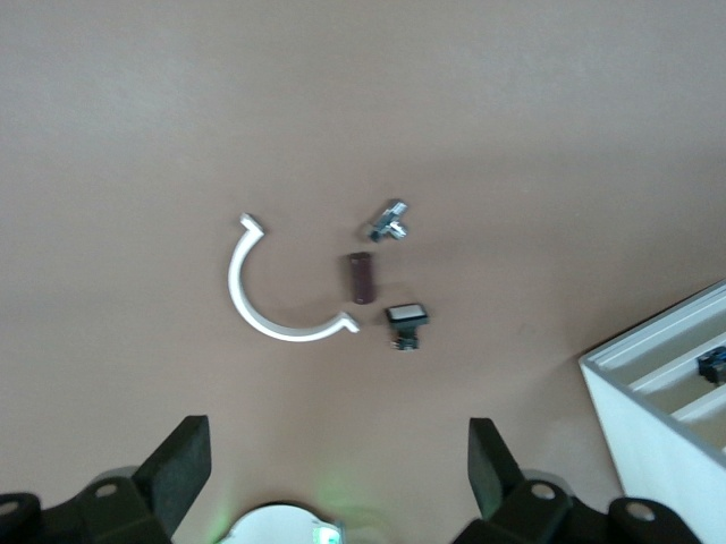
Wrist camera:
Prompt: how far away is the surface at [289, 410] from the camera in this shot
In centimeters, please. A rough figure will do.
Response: 61 cm

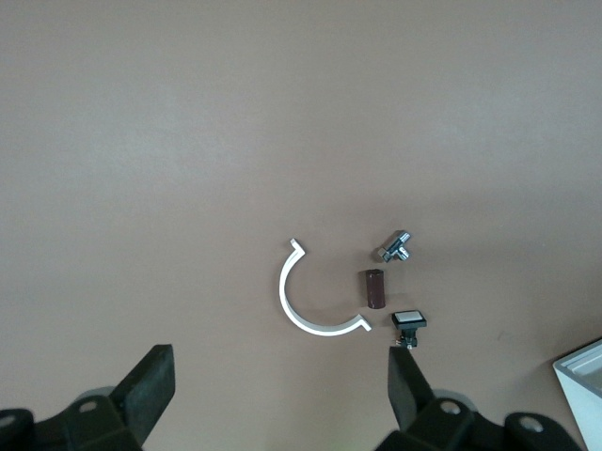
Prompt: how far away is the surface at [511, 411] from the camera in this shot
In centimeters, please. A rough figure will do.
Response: 67 cm

